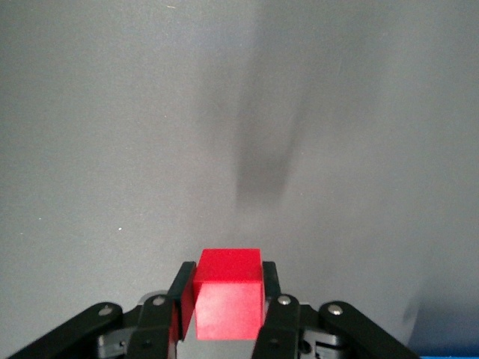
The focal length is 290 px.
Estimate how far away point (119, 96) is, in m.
0.218
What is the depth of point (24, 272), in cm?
24.0
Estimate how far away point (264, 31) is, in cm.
21.8
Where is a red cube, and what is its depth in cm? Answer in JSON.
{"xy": [228, 286], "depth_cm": 13.2}
